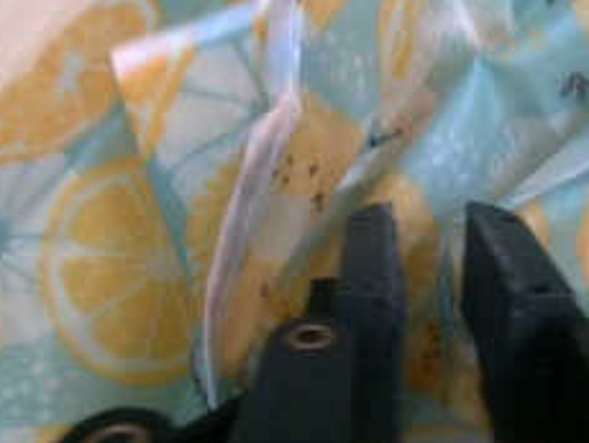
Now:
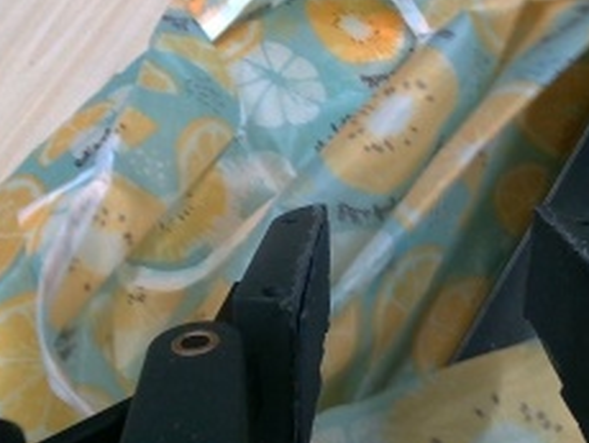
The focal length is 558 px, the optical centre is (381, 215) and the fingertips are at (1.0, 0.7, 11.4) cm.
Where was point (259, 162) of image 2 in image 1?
[463, 4]
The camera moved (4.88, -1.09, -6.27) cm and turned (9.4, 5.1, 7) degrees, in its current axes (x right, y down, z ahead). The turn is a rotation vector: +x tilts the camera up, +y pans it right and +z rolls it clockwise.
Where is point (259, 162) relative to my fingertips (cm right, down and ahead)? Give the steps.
Match in image 1: (463, 4)
Lens distortion: small
Corrected for the turn = (463, 4) rotated by (-9.4, -5.1, -7) degrees = (391, 99)
Parallax in x = 391 − 259 = 132 px
Pixels from centre = 391 − 381 = 10 px
Depth = (focal length × move right − pixels from centre × move ahead) ÷ parallax = (558 × 4.88 − 10 × (-6.27)) ÷ 132 = (2723.04 − (-62.7)) ÷ 132 = 2785.74 ÷ 132 = 21.1 cm
Right of the camera = (x − centre x) × depth ÷ focal length = (259 − 381) × 21.1 ÷ 558 = -4.6 cm
Down from the camera = (y − centre y) × depth ÷ focal length = (162 − 215) × 21.1 ÷ 558 = -2.0 cm
From the fingertips = (right, down, depth) − fingertips = (-4.6, -2.0, 21.1) − (1.0, 0.7, 11.4) = (-5.6, -2.7, 9.7) cm
Is that point where the fingertips would close? no
